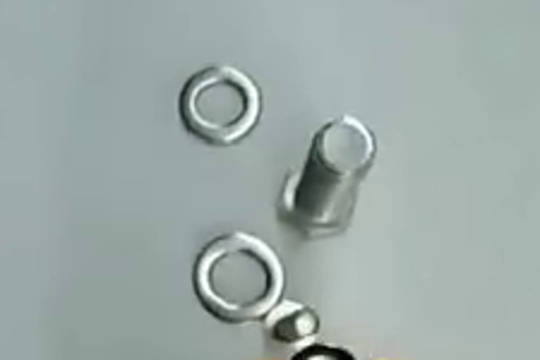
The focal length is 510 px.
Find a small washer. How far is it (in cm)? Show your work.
Location: (222, 75)
Endpoints: (181, 105), (260, 105)
Apparent span = 260 - 181 = 79 px
Physical span ≈ 3.5 cm
Depth = focal length · physical span / apparent span = 510 · 3.5 / 79 = 22.6 cm
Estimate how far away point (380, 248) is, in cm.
20.7
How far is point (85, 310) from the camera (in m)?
0.183
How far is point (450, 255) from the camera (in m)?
0.209
